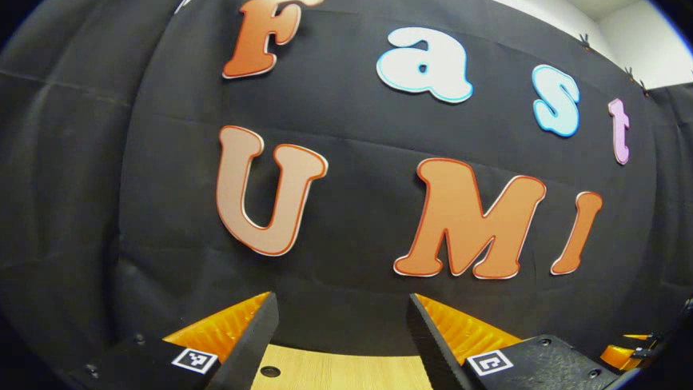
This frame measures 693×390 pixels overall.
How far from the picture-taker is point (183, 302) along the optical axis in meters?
0.624

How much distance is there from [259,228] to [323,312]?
0.993 ft

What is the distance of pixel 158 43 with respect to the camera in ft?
1.610

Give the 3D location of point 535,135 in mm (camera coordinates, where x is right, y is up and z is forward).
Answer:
(456, 159, 479)

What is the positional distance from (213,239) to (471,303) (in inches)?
28.52

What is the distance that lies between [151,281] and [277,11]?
95.4 cm

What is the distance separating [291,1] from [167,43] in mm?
398

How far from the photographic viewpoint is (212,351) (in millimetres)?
76

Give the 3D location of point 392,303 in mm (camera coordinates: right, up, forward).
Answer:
(115, -309, 584)

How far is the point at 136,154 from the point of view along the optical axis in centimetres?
52.9

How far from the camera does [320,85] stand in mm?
503

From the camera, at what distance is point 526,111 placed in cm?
47.2

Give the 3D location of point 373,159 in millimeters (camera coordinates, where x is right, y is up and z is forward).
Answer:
(55, 82, 512)

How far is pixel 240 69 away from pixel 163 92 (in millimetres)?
243

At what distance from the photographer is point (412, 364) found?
0.675 m

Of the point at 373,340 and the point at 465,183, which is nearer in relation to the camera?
the point at 465,183

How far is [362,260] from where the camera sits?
558 mm

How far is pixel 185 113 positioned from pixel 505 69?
2.671 ft

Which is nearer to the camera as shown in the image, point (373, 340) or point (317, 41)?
point (317, 41)

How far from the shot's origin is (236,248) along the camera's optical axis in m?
0.611
